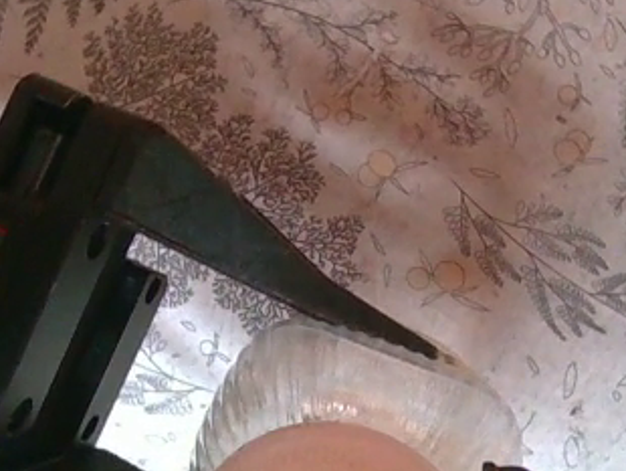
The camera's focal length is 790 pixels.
The point at (485, 211) lies at roughly 28.3 cm from the camera.
From the lens, the point at (419, 5) is about 29.1 cm away.
In terms of distance to the camera, between the point at (457, 217) and the point at (338, 467) the larger belongs to the point at (457, 217).
Looking through the camera, the point at (320, 245) is about 29.1 cm away.
